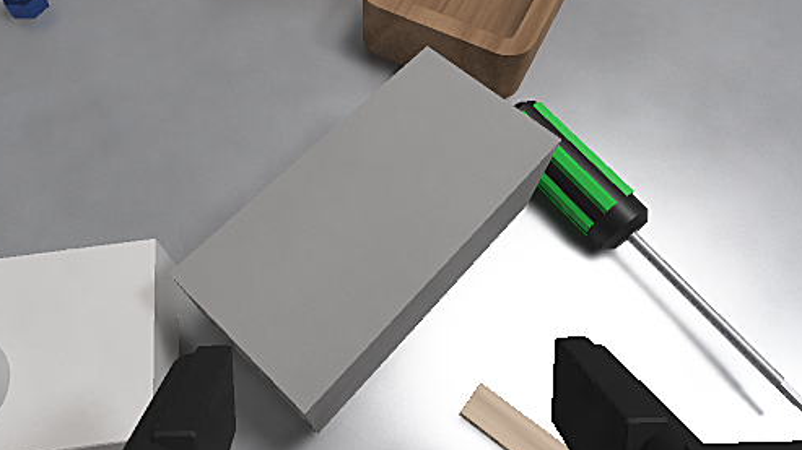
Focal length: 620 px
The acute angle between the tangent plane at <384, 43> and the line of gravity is 0 degrees.
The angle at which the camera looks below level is 66 degrees.
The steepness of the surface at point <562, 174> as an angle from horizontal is 52 degrees.
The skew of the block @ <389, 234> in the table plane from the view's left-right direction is 48 degrees.
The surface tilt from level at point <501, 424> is 0 degrees.
